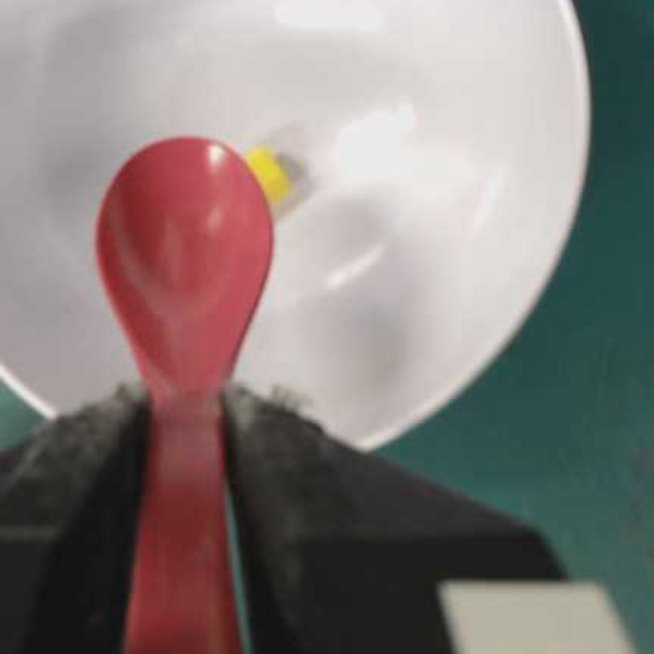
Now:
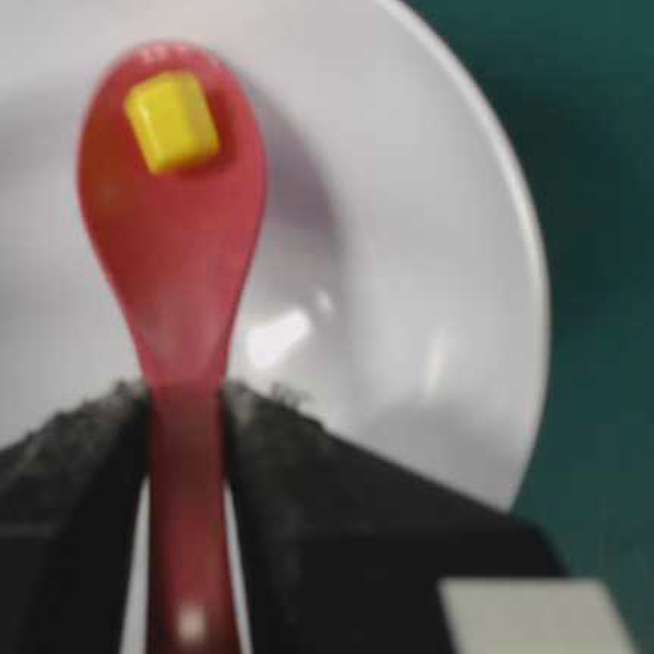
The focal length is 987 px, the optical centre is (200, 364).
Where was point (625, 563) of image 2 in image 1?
[650, 372]
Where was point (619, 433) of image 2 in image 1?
out of view
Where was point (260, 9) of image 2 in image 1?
out of view
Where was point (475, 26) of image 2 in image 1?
out of view
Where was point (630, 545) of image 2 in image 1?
out of view
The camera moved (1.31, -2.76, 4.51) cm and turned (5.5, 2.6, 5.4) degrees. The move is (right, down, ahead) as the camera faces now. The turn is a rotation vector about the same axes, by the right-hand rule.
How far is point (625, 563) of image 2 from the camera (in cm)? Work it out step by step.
Match in image 1: (650, 372)
Lens distortion: small
With the camera's turn undone = (650, 372) rotated by (-5.5, -2.6, -5.4) degrees = (602, 426)
Shift in y = 426 − 563 = -137 px
Pixels from centre = 426 − 364 = 62 px
Depth = (focal length × move down − pixels from centre × move ahead) / shift = (987 × (-2.76) − 62 × 4.51) / (-137) = (-2724.12 − 279.62) / (-137) = -3003.74 / (-137) = 21.9 cm
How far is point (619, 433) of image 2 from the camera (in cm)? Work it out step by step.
Match in image 1: out of view, so can't triangulate
Estimated depth ≈ 22.1 cm
